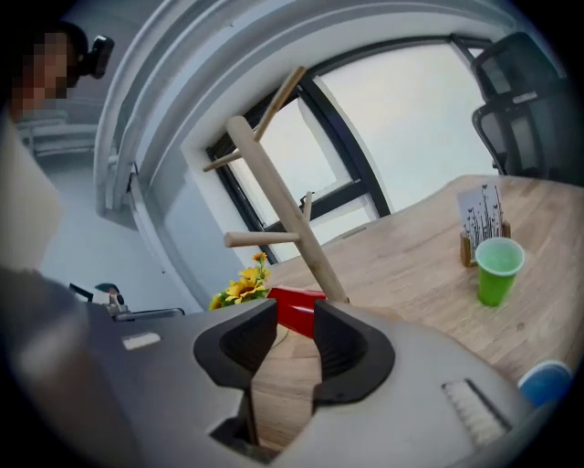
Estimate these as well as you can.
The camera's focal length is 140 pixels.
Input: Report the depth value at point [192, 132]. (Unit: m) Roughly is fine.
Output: 0.70 m
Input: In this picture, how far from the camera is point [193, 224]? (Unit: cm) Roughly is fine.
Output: 91 cm
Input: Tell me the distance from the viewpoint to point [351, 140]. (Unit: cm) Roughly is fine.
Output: 70 cm
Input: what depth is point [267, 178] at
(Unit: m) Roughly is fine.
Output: 0.11 m
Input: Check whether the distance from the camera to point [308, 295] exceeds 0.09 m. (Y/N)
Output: Y
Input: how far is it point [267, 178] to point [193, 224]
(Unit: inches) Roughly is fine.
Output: 43 in
